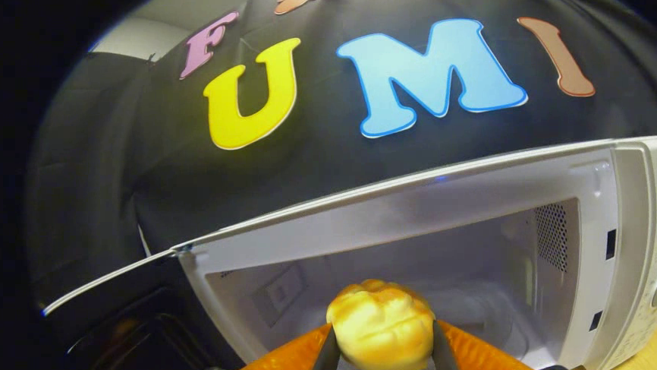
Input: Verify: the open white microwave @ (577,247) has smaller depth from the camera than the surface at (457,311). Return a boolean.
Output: True
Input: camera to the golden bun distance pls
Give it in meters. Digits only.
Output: 0.105
